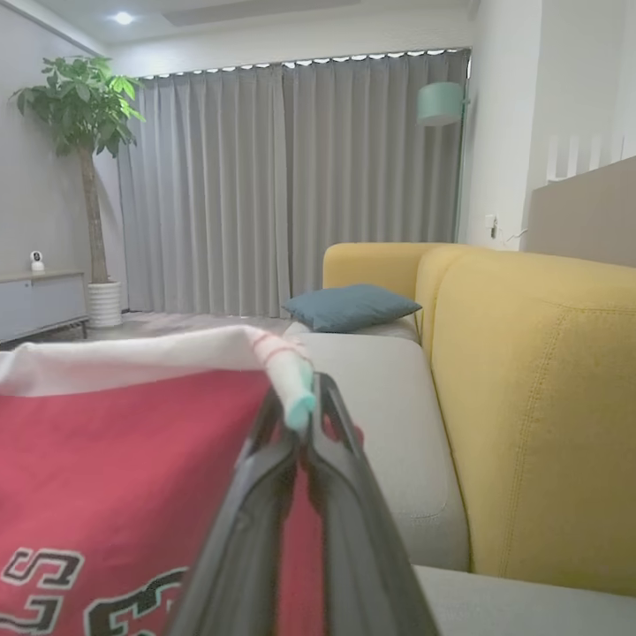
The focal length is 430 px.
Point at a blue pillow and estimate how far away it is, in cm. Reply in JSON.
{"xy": [338, 310], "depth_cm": 178.7}
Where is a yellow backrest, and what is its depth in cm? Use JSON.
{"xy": [613, 369], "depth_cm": 46.5}
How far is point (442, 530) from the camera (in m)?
0.640
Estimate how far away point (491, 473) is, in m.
0.587
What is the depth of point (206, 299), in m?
4.191
